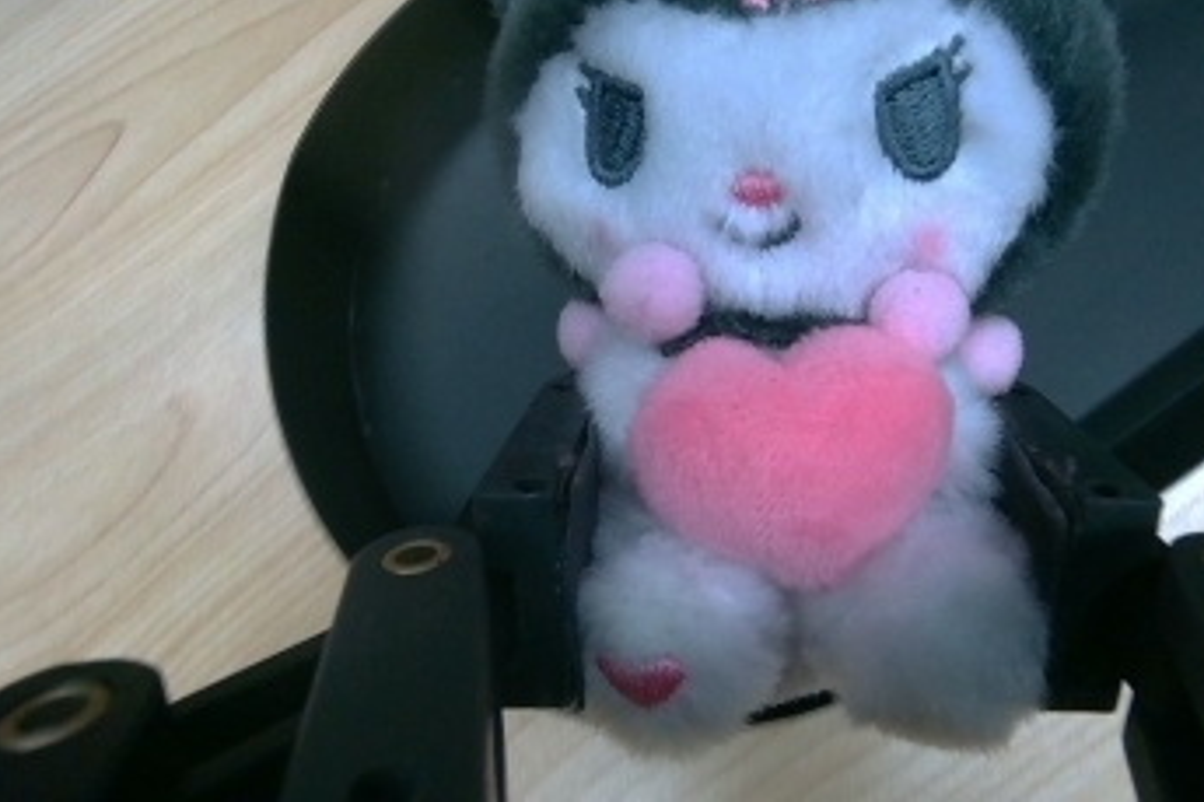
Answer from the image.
Prompt: What gripper opening do I need for the pink heart seen at x=789, y=443?
(A) 0.047 metres
(B) 0.025 metres
(C) 0.013 metres
(D) 0.007 metres
Response: B

Prompt: Can you measure the pink heart seen at x=789, y=443 to the small plush toy seen at x=810, y=131?
(A) 0.005 metres
(B) 0.009 metres
(C) 0.015 metres
(D) 0.026 metres
Response: D

Prompt: How far away from the viewer does the small plush toy sit?
(A) 0.043 metres
(B) 0.063 metres
Response: B

Prompt: Work out how far the pink heart seen at x=789, y=443 is from the camera's viewpoint.
(A) 0.015 metres
(B) 0.030 metres
(C) 0.122 metres
(D) 0.061 metres
Response: D

